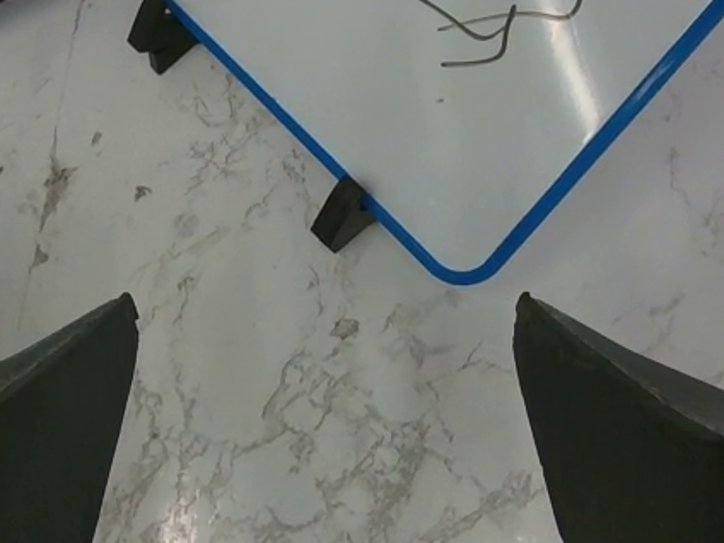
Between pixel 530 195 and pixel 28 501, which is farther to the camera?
pixel 530 195

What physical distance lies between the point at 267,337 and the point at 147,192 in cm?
10.1

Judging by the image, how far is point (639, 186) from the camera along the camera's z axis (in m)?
0.313

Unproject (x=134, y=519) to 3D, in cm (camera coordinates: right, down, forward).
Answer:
(-9.8, 10.6, 28.8)

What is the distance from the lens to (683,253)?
30.1 centimetres

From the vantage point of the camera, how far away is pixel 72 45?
0.371 m

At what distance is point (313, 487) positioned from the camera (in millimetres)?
286

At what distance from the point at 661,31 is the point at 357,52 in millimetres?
121

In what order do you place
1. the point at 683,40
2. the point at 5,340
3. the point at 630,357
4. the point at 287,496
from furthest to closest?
1. the point at 5,340
2. the point at 287,496
3. the point at 683,40
4. the point at 630,357

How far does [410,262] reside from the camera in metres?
0.312

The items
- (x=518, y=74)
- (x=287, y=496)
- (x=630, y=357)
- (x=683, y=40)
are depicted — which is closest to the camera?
(x=630, y=357)

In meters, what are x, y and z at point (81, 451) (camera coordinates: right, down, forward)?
(-0.049, 0.032, 0.117)

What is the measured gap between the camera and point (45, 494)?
0.338 ft

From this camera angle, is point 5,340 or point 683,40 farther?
point 5,340

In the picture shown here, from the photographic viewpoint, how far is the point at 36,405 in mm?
99

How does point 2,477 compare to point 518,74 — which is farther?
point 518,74

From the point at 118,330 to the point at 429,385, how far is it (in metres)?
0.180

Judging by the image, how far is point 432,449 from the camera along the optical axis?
286 millimetres

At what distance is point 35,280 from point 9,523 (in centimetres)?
26.4

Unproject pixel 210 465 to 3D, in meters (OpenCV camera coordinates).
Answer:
(-0.066, 0.084, 0.292)

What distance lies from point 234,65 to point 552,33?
0.156 m

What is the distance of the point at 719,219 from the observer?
305 millimetres

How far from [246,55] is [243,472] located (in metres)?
0.194
